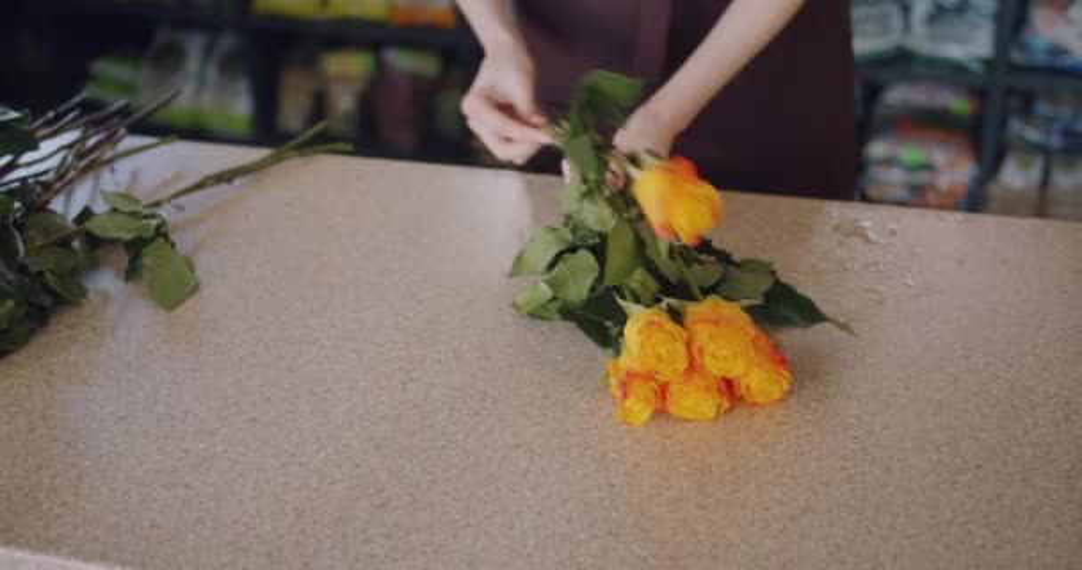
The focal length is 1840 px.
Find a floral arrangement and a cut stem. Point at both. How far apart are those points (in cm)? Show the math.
Floral arrangement: at (654, 275), depth ~ 178.8 cm
Cut stem: at (251, 168), depth ~ 225.0 cm
Gap in the image plane ~ 48.3 cm
Depth gap = 225.0 - 178.8 = 46.2 cm
Total distance = sqrt(gap in the image plane**2 + depth gap**2) = sqrt(48.3**2 + 46.2**2) = 66.8 cm
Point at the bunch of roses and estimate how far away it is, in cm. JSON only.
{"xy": [694, 364], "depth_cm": 171.7}
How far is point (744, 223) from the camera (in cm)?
212.4
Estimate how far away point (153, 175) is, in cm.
224.0
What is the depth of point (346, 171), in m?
2.27
